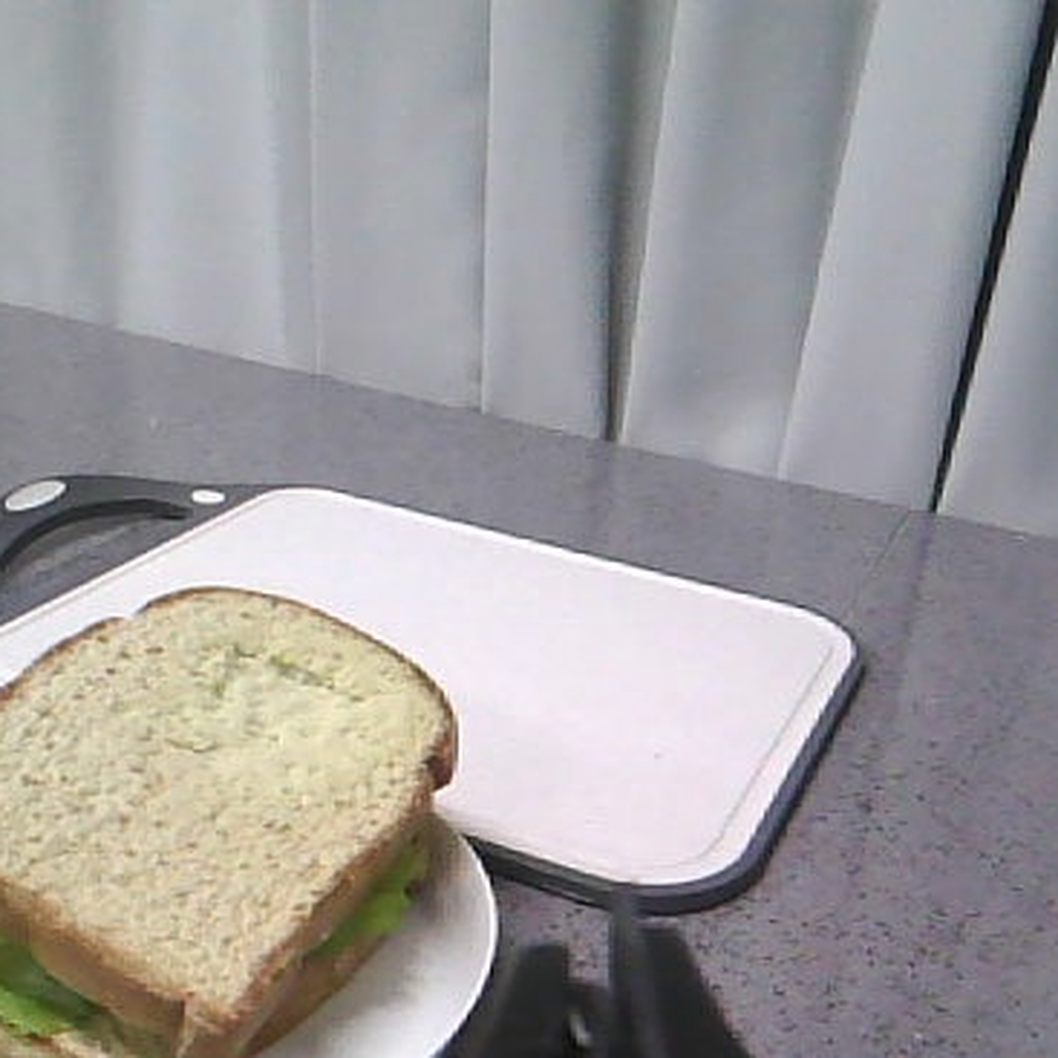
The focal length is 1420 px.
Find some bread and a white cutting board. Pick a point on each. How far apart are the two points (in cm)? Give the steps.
Bread: at (177, 799), depth ~ 36.4 cm
White cutting board: at (647, 713), depth ~ 54.4 cm
Offset across the image ~ 13.0 cm
Depth offset = 54.4 - 36.4 = 18.0 cm
Straight-line distance = sqrt(offset across the image**2 + depth offset**2) = sqrt(13.0**2 + 18.0**2) = 22.2 cm
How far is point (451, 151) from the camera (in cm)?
81.4
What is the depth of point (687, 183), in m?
0.769
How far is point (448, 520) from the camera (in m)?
0.717
